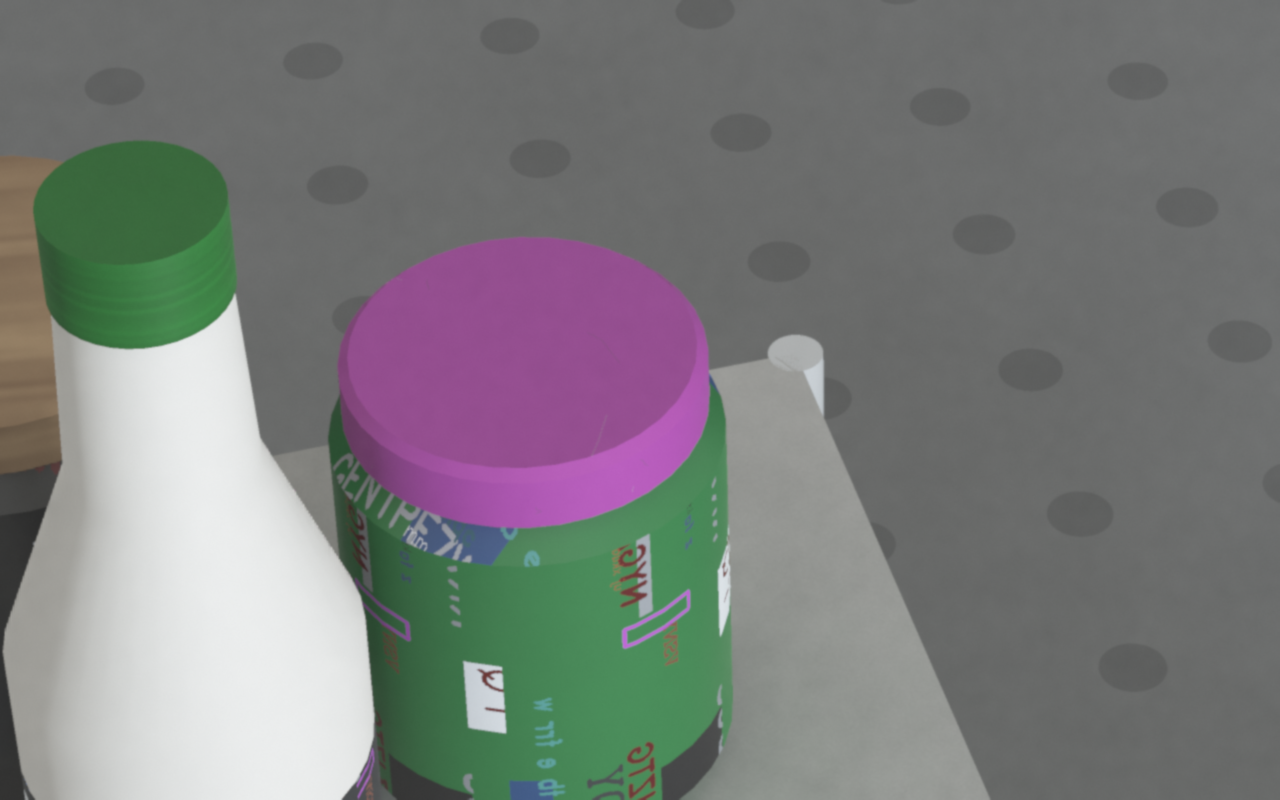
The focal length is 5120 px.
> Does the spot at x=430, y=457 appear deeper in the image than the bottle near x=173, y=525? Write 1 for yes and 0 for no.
1
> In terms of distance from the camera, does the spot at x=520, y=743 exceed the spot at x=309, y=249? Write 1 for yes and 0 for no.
0
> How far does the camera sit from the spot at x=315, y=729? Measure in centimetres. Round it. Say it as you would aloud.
eighty-four centimetres
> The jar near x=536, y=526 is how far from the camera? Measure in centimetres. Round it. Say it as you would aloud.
ninety-four centimetres
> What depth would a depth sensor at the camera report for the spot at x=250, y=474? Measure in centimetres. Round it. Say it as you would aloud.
eighty-two centimetres
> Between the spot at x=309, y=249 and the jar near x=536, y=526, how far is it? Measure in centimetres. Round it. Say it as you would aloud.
fifty-five centimetres
